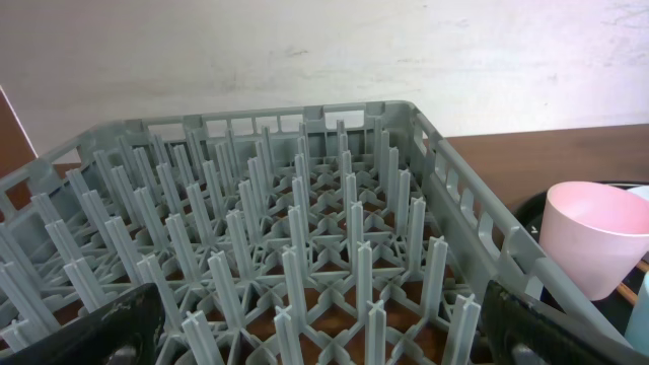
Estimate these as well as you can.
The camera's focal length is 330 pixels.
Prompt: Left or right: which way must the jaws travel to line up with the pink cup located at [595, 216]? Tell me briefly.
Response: Right, that's it.

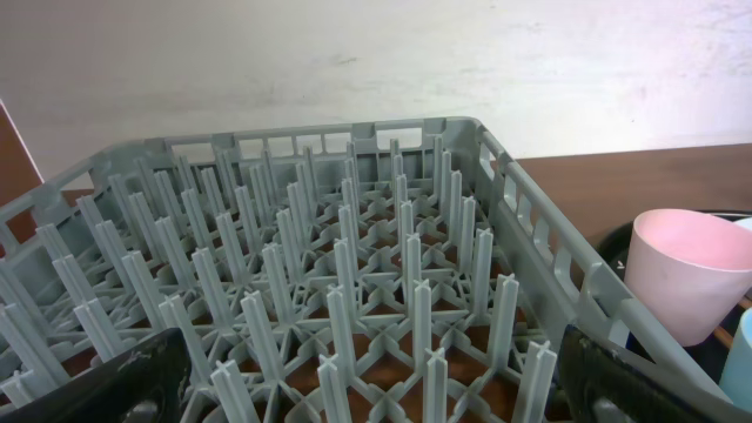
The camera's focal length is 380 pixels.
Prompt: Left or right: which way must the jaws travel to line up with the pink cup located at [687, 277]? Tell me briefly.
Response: Right, that's it.

